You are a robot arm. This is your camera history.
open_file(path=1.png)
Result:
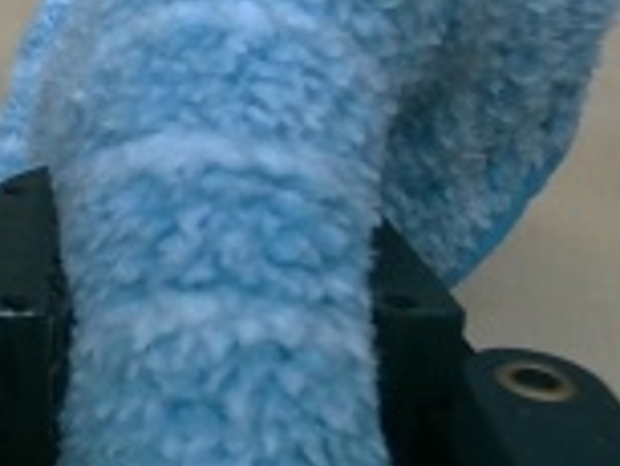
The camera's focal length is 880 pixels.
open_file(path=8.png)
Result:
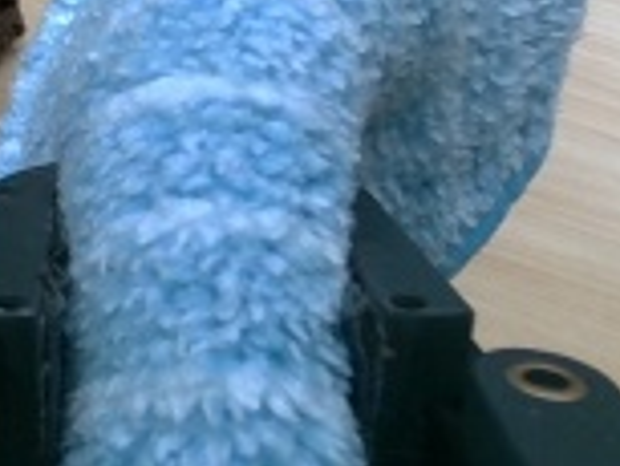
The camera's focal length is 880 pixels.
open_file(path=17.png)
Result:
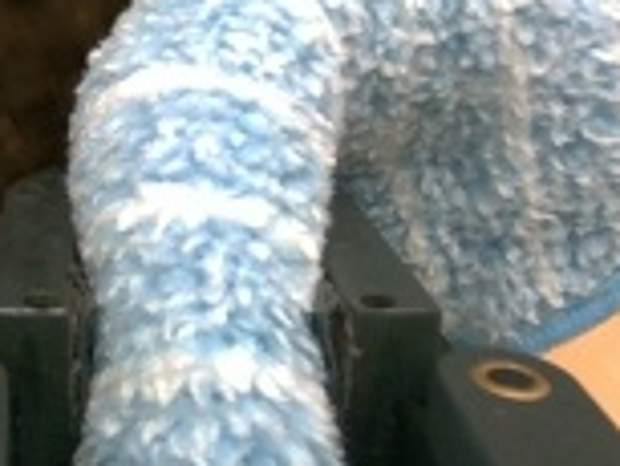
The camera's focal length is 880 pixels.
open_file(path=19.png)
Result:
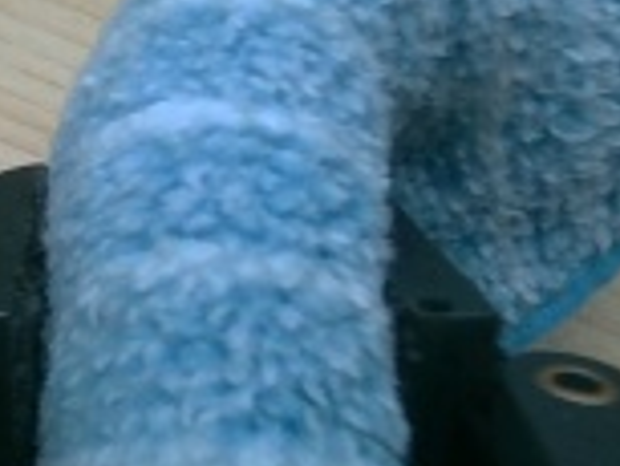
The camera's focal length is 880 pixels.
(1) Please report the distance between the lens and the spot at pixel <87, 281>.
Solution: 7.1 centimeters
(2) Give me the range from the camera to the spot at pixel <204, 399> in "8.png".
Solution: 7.2 centimeters
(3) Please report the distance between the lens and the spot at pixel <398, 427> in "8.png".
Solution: 7.9 centimeters
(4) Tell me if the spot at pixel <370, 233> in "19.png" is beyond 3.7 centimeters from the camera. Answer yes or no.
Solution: yes
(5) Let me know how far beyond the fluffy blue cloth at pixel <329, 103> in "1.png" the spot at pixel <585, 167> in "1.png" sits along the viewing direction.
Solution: 12.6 centimeters
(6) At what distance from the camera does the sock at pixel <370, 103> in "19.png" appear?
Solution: 8.5 centimeters
